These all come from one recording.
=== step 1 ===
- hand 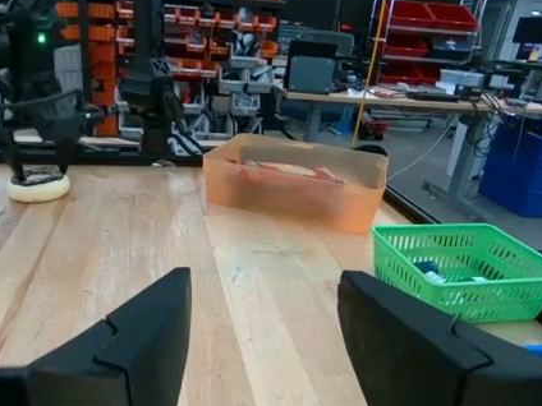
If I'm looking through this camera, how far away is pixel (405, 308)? About 0.082 m.
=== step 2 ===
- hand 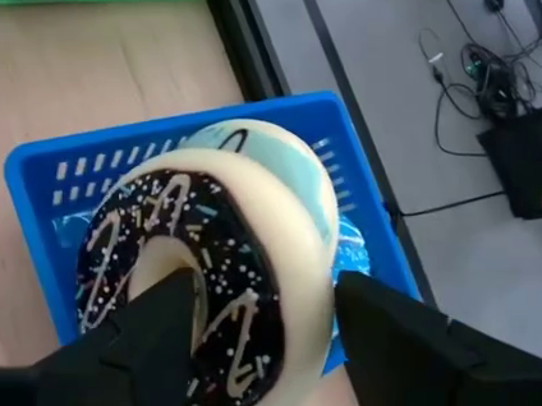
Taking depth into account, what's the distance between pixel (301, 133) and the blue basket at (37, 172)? About 0.125 m.
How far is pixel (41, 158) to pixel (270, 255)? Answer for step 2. About 0.091 m.
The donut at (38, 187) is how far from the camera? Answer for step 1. About 0.543 m.
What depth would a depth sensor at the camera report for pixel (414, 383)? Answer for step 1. About 0.073 m.
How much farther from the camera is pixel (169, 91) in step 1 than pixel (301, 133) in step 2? 0.475 m.
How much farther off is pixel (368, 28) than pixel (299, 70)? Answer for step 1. About 1.254 m.
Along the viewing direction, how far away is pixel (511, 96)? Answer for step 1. About 3.105 m.
